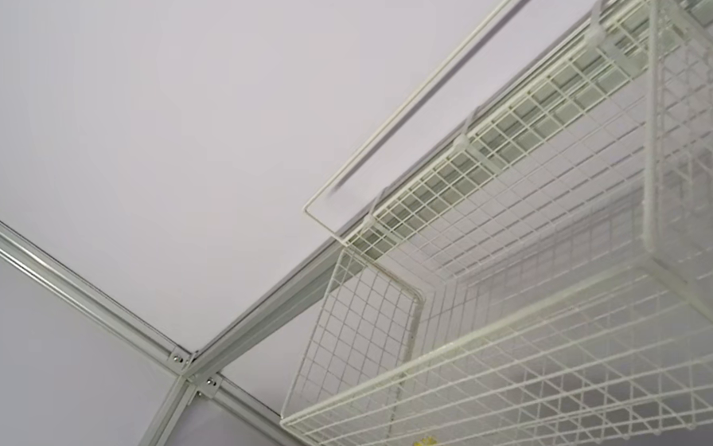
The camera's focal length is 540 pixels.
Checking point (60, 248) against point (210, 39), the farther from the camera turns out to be point (60, 248).
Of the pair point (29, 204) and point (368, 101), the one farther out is point (29, 204).
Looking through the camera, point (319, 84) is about 37.4 centimeters away.
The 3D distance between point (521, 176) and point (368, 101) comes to 11.2 centimeters.
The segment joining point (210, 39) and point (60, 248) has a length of 48.0 centimeters.
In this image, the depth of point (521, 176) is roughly 36.9 centimeters.
